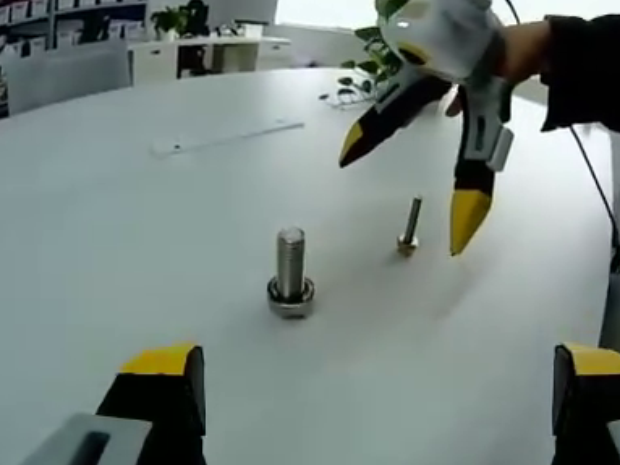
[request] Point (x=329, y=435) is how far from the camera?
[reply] 17.7 cm
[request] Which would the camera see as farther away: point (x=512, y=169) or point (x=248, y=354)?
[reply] Point (x=512, y=169)
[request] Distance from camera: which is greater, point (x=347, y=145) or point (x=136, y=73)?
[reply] Point (x=136, y=73)
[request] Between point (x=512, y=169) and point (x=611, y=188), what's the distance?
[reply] 28.5 cm
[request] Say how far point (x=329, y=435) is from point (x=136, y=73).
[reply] 271.4 cm
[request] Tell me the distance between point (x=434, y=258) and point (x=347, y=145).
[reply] 14.2 cm
